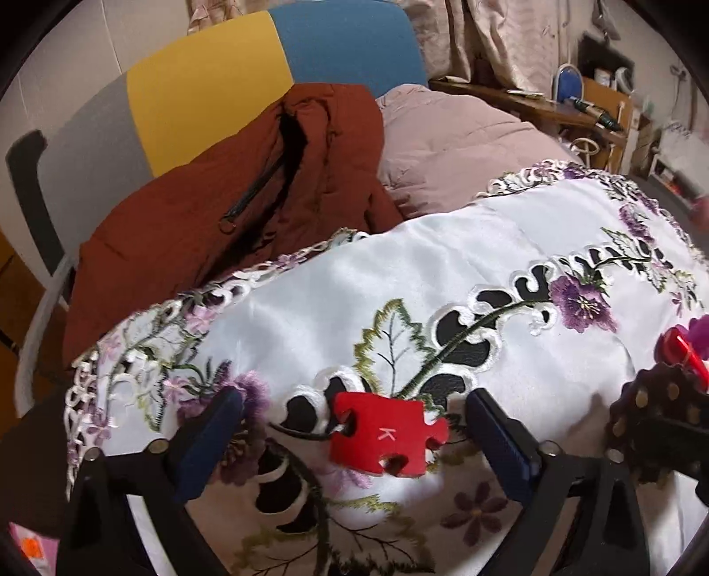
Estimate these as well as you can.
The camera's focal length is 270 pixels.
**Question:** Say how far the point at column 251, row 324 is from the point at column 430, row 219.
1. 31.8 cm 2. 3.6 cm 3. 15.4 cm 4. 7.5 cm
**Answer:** 3

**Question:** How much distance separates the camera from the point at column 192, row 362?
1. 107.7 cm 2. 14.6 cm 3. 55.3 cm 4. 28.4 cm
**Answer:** 2

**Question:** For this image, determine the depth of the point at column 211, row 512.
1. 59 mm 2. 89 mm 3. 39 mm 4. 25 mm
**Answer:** 2

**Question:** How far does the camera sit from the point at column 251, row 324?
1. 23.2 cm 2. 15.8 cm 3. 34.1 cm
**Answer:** 2

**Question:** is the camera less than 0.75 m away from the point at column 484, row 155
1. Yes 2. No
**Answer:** 1

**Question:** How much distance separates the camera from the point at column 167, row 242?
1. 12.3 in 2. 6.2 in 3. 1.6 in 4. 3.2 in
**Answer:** 1

